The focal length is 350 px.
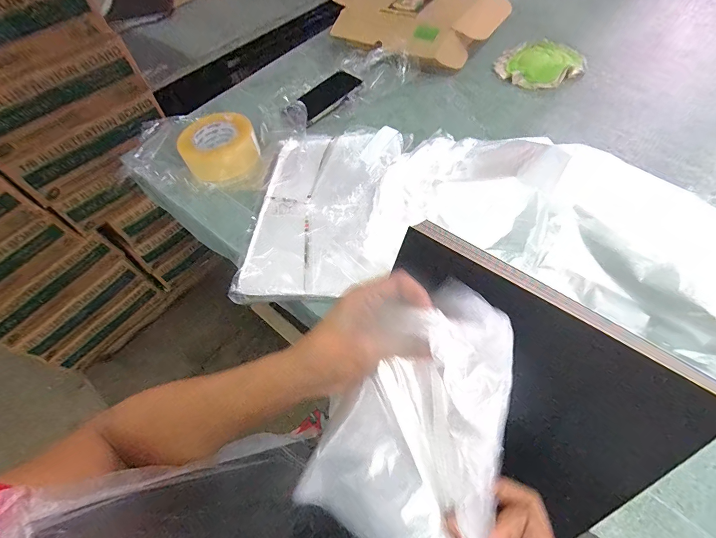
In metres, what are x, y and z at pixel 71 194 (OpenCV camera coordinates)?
(-0.849, -0.222, 1.031)

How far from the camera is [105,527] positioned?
214 mm

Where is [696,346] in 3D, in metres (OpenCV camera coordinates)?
(0.317, 0.072, 0.328)

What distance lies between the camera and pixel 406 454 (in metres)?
0.251

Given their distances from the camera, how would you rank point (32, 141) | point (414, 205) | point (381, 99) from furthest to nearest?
point (32, 141), point (381, 99), point (414, 205)

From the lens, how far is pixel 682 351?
33.7 centimetres

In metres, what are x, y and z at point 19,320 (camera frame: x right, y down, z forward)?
(-1.074, 0.163, 1.102)

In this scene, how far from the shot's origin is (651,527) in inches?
12.41

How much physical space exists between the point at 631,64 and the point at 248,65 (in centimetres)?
122.6

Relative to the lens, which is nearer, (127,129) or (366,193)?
(366,193)

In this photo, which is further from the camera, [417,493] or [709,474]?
[709,474]

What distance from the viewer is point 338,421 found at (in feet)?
0.913

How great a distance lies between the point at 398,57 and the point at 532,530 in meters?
0.768

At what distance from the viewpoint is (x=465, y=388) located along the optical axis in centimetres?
19.5

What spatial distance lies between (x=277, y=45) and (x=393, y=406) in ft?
4.936

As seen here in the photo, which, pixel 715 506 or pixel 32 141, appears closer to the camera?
pixel 715 506

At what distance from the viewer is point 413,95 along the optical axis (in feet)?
2.256

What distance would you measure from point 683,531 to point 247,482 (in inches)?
15.52

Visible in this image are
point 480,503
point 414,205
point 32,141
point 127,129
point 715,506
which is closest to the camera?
point 480,503

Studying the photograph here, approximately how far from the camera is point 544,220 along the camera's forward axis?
0.389m

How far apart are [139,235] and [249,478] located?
1.184 metres

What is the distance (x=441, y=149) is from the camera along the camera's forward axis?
584 millimetres

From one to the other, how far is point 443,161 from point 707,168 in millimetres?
397
